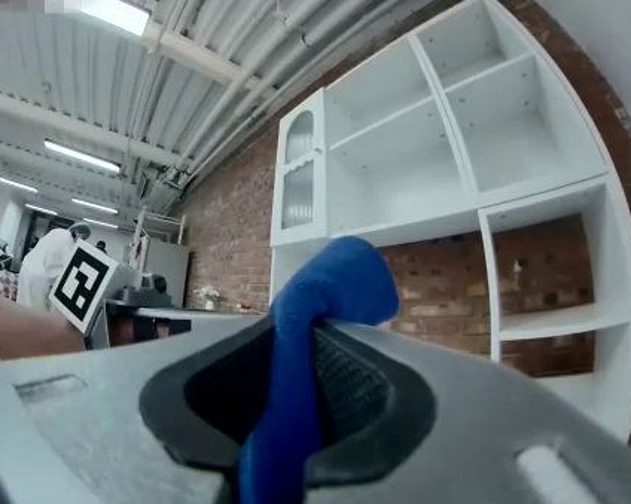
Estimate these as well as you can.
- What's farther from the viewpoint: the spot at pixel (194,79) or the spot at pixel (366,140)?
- The spot at pixel (194,79).
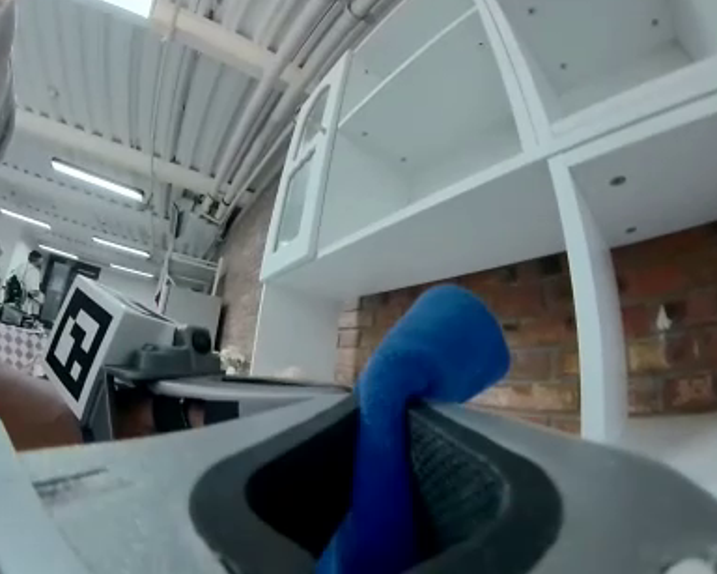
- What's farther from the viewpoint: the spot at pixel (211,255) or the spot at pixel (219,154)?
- The spot at pixel (211,255).
